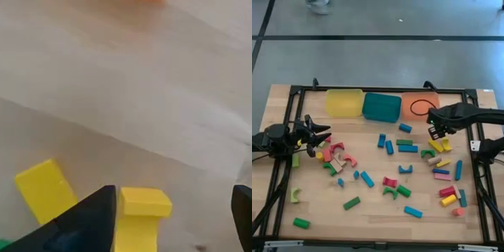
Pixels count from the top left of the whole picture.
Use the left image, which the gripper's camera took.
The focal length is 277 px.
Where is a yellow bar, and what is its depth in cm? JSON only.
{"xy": [46, 191], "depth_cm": 16.6}
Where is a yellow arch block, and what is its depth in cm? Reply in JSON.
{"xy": [137, 237], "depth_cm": 18.2}
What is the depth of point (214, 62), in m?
0.187
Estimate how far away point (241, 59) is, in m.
0.191
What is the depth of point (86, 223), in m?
0.072
